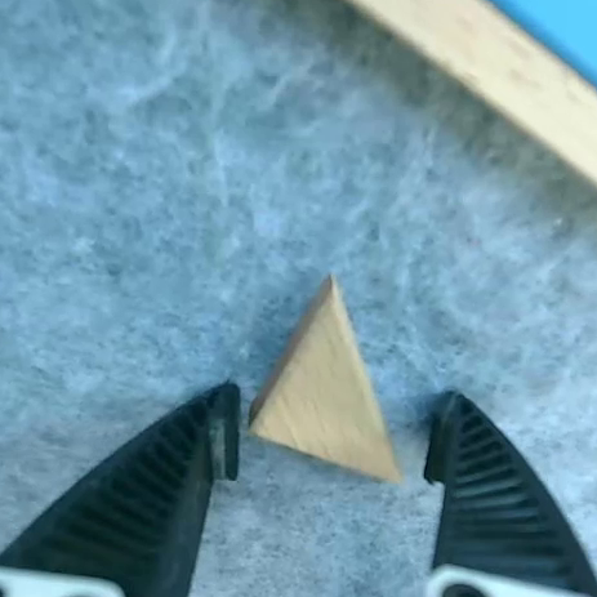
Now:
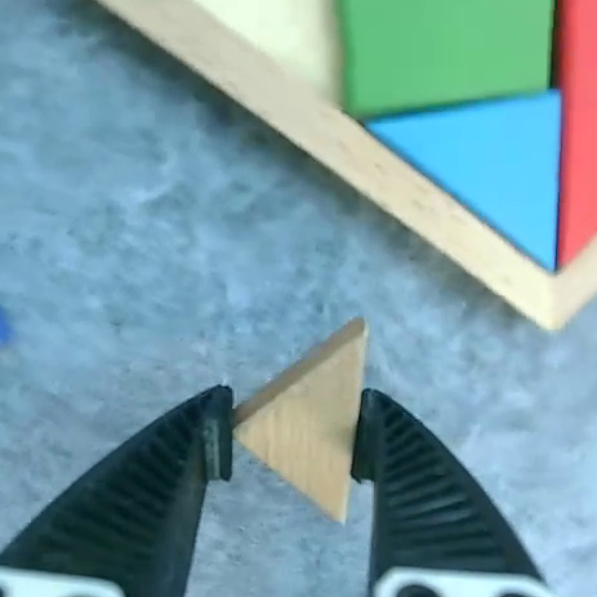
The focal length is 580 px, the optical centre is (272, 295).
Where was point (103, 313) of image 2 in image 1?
[96, 260]
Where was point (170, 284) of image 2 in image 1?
[180, 215]
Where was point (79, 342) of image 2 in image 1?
[67, 300]
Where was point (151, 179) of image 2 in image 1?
[145, 71]
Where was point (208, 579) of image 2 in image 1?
[244, 573]
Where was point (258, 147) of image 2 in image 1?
[289, 14]
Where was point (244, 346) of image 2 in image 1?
[278, 291]
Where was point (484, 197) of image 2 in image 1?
out of view
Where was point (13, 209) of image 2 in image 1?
out of view
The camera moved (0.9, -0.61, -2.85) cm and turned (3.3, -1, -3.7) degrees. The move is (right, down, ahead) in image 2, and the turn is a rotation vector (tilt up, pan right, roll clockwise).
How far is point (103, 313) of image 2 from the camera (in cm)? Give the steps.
Match in image 1: (96, 260)
Lens distortion: small
Without the rotation = (96, 260) rotated by (-3.3, 1, 3.7) degrees = (109, 283)
Parallax in y = 283 - 313 = -30 px
Pixels from centre = 283 - 295 = -12 px
Depth = (focal length * move down - pixels from centre * move ahead) / parallax = (580 * (-0.61) - (-12) * (-2.85)) / (-30) = (-353.8 - 34.2) / (-30) = -388 / (-30) = 12.9 cm
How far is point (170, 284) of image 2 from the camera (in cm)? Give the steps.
Match in image 1: (180, 215)
Lens distortion: small
Without the rotation = (180, 215) rotated by (-3.3, 1, 3.7) degrees = (195, 244)
Parallax in y = 244 - 284 = -40 px
Pixels from centre = 244 - 295 = -51 px
Depth = (focal length * move down - pixels from centre * move ahead) / parallax = (580 * (-0.61) - (-51) * (-2.85)) / (-40) = (-353.8 - 145.35) / (-40) = -499.15 / (-40) = 12.5 cm
